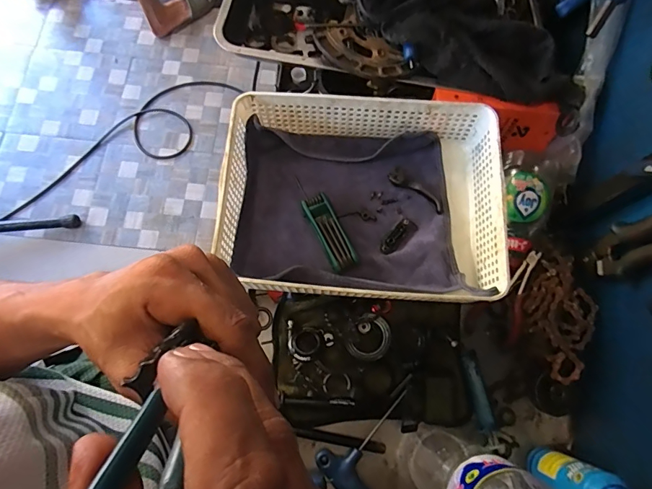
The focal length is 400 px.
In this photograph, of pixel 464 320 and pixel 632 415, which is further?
pixel 464 320

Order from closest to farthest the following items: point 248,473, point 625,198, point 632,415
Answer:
point 248,473 < point 632,415 < point 625,198

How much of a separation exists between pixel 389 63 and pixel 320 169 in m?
0.163

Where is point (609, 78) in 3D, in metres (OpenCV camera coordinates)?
(0.351, -0.206, 0.502)

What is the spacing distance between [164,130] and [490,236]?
141.0 centimetres

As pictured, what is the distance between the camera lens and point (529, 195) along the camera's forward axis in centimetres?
51.3

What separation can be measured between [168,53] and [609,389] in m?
1.800

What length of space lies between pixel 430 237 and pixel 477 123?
161mm

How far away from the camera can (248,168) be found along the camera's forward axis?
0.553m

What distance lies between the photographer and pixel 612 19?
1.576 feet

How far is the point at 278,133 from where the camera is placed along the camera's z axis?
567 mm

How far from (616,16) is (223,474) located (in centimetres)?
62.2

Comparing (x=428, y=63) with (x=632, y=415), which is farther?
(x=428, y=63)

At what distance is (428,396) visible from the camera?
0.501 m

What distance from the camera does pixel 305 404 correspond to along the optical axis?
0.494m

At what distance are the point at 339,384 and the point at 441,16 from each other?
475 millimetres

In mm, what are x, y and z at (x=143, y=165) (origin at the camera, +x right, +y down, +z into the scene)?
(-683, -295, 1513)

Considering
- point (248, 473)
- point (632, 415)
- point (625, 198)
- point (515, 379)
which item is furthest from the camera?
point (515, 379)

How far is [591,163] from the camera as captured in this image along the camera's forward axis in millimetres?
511

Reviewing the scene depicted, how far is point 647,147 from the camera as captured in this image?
41.1 cm

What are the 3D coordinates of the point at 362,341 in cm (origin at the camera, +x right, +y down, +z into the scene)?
(4.7, 12.6, 52.5)

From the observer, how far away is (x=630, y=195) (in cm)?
45.8
